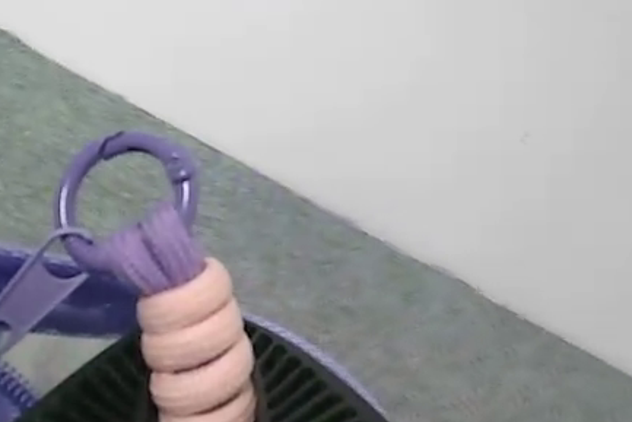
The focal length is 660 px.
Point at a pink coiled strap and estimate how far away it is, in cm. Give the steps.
Location: (199, 397)
Edges: (150, 383), (253, 359)
Span in pixels = √((253 - 150)² + (383 - 359)²) = 106 px
True span ≈ 1.6 cm
Distance = focal length · true span / span in pixels = 660 · 1.6 / 106 = 10.0 cm
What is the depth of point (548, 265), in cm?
50.1
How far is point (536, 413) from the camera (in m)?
0.452
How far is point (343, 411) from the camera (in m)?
0.097
